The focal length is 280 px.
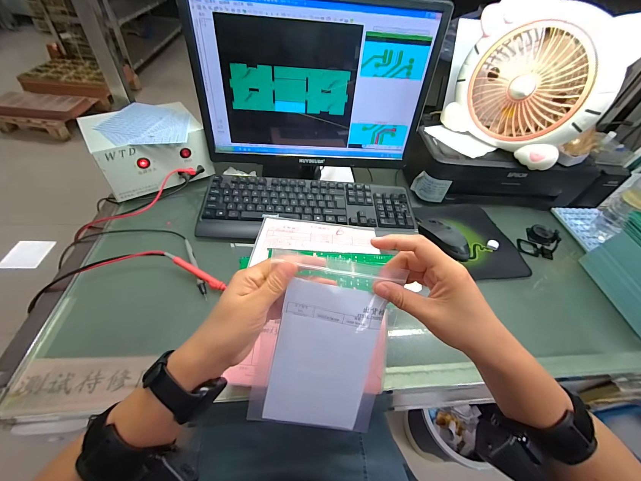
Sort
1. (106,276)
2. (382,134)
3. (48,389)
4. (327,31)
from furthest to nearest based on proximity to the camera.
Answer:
(327,31) > (382,134) > (106,276) > (48,389)

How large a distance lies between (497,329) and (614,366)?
16.24 inches

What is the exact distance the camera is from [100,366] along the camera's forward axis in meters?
0.366

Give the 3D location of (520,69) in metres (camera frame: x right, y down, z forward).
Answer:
(0.432, -0.370, 0.597)

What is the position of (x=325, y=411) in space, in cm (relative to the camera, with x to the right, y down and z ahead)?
(0.6, 19.4, 31.3)

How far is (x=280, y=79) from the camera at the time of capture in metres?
0.509

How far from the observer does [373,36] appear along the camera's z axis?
1.553 ft

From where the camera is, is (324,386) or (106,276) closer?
(324,386)

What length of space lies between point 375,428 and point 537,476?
1.246 ft

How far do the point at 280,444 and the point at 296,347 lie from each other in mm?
342

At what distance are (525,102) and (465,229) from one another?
26.3 centimetres

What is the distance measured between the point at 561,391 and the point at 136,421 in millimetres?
368

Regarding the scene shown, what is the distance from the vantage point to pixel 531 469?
24.7 centimetres

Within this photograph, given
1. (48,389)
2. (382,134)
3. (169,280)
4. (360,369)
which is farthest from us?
(382,134)

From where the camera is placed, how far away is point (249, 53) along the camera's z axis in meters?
1.053

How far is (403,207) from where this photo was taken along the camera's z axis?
59.8cm

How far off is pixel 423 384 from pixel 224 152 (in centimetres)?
56.9

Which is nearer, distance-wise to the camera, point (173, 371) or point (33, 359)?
point (173, 371)

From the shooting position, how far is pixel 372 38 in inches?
18.67

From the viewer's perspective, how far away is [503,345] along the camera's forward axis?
23.2 cm

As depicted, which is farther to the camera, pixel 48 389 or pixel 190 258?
pixel 190 258

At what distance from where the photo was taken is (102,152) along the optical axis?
486mm

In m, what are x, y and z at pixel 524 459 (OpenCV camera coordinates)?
(0.182, 0.195, 0.246)
